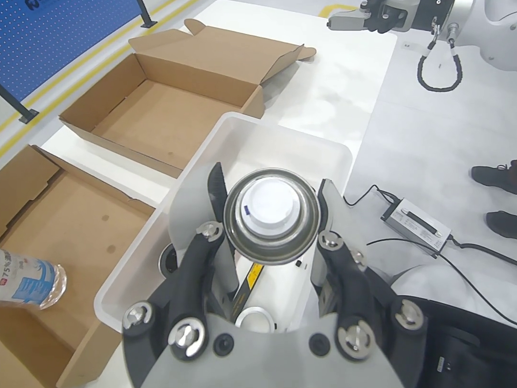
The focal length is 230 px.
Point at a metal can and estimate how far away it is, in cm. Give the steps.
Pixel: (272, 212)
Edges: (223, 216), (319, 216)
Apparent span = 319 - 223 = 96 px
Real span ≈ 4.6 cm
Distance = focal length × real span / apparent span = 230 × 4.6 / 96 = 11.0 cm
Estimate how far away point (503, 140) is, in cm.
130.3
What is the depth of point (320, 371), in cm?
5.4
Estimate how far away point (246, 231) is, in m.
0.108
